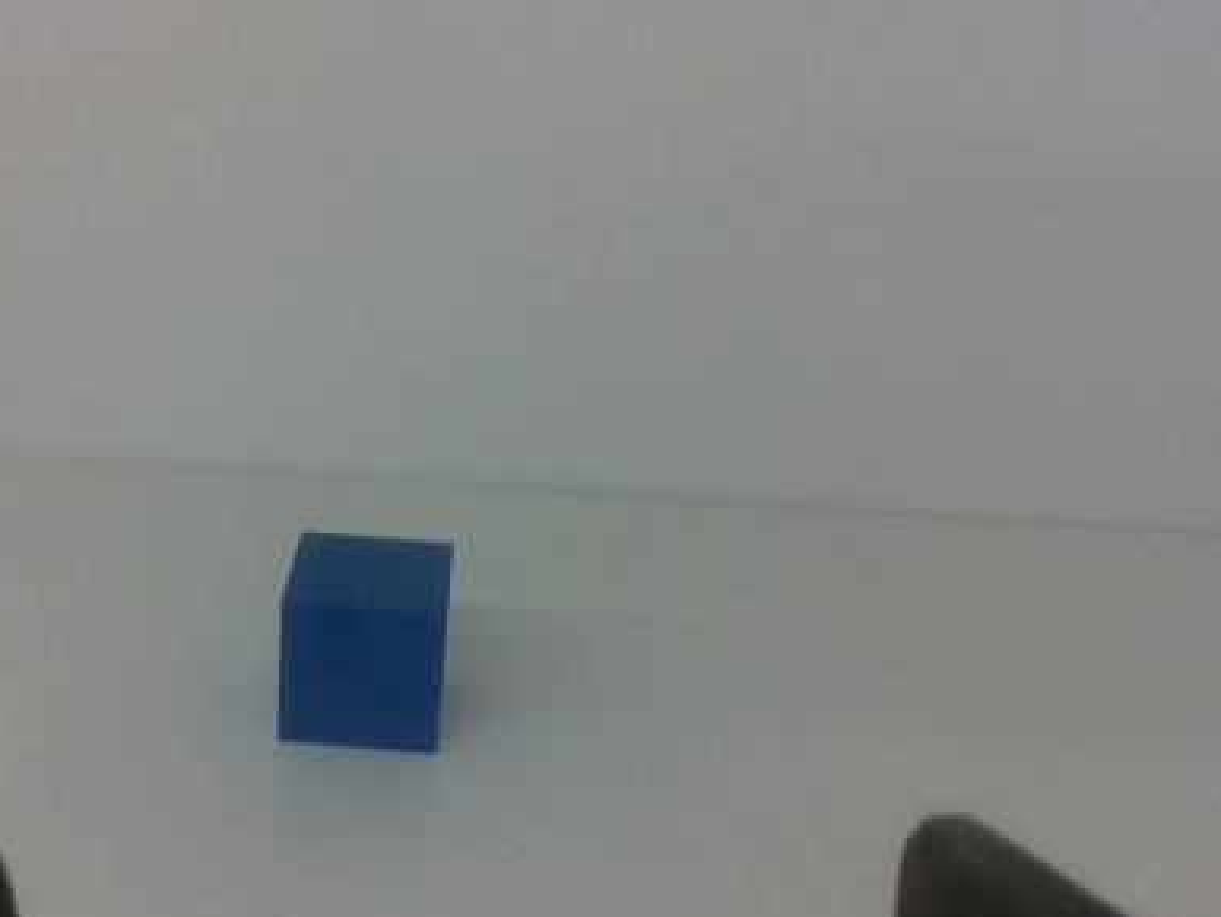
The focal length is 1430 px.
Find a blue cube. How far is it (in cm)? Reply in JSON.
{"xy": [372, 585], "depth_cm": 44.7}
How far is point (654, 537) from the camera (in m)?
0.616
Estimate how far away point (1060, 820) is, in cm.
44.6
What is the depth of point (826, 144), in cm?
57.2
